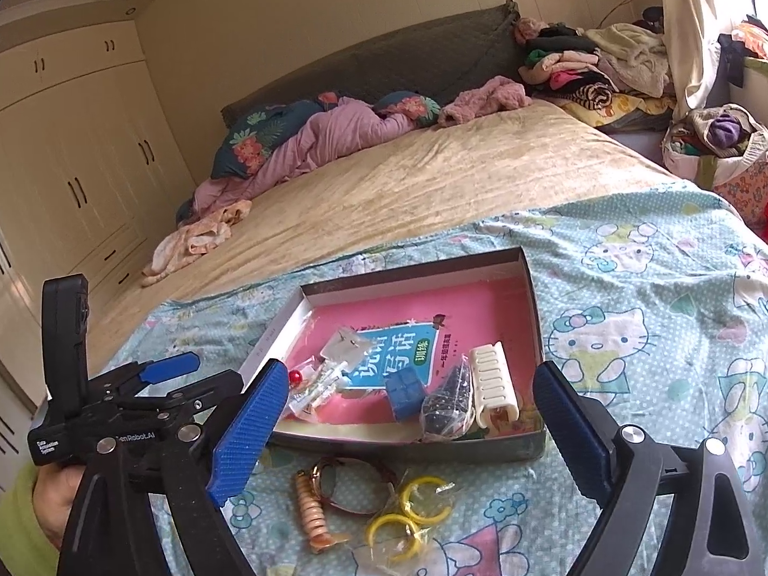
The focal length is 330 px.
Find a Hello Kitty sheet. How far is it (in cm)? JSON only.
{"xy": [673, 316], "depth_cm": 24.0}
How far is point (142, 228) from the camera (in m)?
1.95
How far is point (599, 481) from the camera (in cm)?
6.0
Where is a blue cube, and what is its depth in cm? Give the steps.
Pixel: (406, 392)
Edges: (388, 399), (424, 387)
Apparent size = sqrt((424 - 388)**2 + (399 - 387)**2) = 38 px
Actual size ~ 3.0 cm
Distance from the camera = focal length * actual size / apparent size = 330 * 3.0 / 38 = 26.1 cm
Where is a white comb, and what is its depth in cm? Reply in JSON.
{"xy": [493, 384], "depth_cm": 21.7}
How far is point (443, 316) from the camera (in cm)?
35.8
